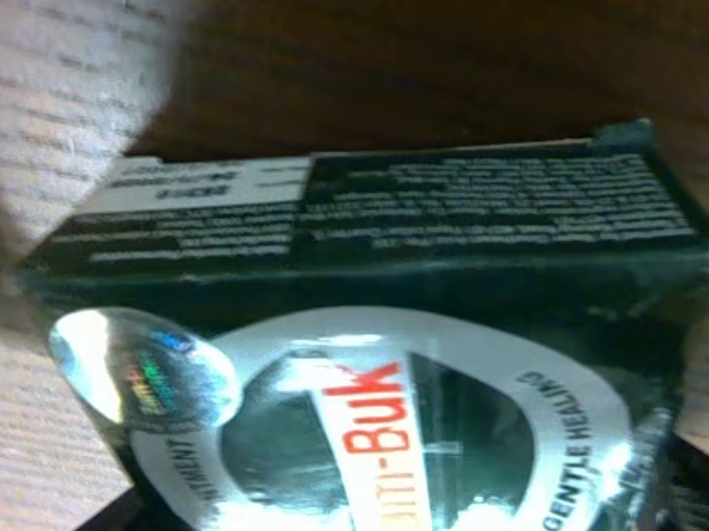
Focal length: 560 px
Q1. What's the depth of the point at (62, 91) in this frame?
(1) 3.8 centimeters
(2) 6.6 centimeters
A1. 2

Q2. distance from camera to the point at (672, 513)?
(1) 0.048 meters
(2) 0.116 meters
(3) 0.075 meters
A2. 3

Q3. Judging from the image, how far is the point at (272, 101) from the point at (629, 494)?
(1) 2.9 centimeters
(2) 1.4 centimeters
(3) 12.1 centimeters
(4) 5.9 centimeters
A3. 4

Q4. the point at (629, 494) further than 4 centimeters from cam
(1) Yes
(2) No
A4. 1

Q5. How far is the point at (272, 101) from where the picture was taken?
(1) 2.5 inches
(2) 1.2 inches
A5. 1

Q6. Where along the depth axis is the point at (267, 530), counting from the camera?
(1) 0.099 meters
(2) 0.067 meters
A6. 2

